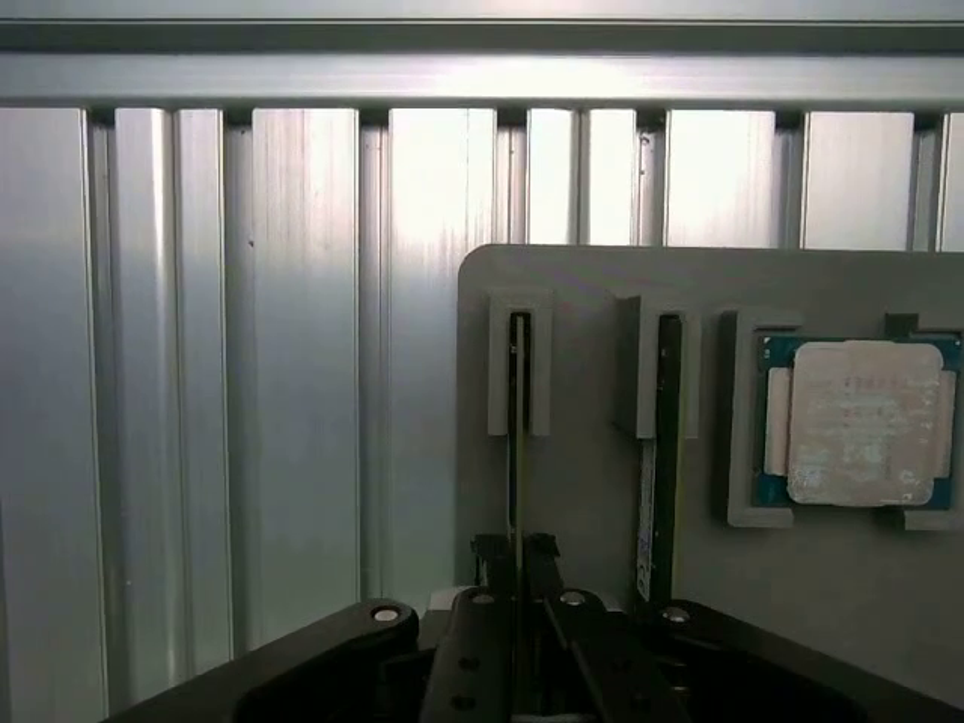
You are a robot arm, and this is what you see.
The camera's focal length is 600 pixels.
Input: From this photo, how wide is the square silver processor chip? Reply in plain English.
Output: The true width of the square silver processor chip is 3.7 centimetres.
